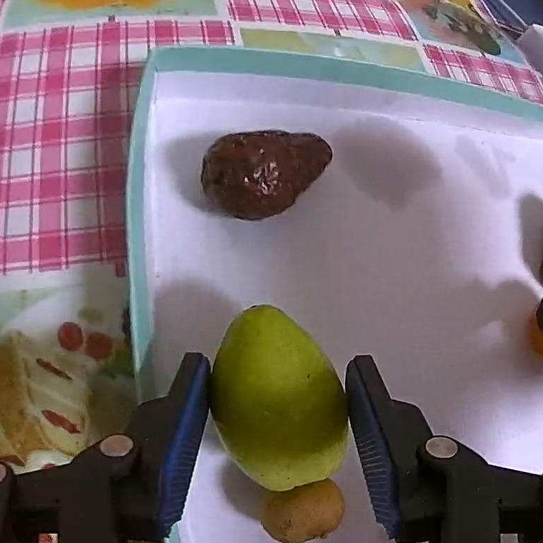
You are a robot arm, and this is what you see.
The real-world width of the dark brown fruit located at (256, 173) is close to 3.1 centimetres.
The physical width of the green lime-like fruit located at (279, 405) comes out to 3.4 centimetres.
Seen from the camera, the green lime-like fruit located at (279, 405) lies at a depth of 10.1 centimetres.
